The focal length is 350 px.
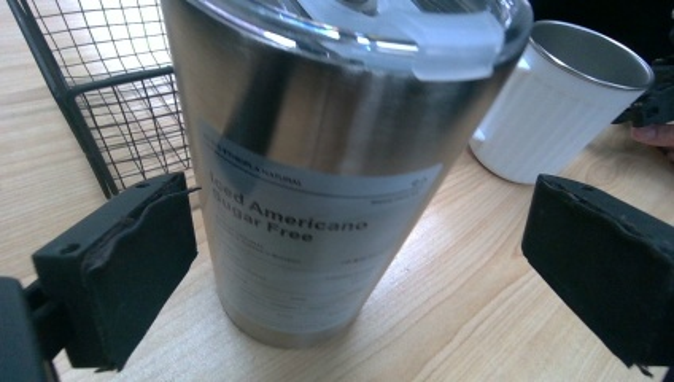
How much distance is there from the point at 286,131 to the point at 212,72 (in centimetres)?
1.8

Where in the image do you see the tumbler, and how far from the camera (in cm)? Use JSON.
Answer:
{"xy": [318, 159], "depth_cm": 7.2}

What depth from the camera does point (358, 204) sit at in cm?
8.4

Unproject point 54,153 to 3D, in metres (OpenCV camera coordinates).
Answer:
(-0.188, -0.025, 0.228)

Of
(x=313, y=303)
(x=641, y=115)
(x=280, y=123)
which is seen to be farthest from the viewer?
(x=641, y=115)

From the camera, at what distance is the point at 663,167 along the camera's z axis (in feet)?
1.12

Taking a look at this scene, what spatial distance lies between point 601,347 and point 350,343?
15.6cm

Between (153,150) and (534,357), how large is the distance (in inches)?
10.93

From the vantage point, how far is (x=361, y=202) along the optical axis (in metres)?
0.08

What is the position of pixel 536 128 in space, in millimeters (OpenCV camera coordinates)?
(144, -46, 248)

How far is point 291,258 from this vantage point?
10.4 cm

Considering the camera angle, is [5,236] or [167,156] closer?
[5,236]

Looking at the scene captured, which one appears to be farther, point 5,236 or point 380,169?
point 5,236

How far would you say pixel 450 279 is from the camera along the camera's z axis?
22.1 centimetres

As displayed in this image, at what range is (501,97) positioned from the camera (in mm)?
261

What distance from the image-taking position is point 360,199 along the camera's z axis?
83mm

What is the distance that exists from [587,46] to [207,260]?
0.32m

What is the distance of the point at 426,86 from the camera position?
0.06 meters

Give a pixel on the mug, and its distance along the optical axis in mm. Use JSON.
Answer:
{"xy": [555, 112], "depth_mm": 234}
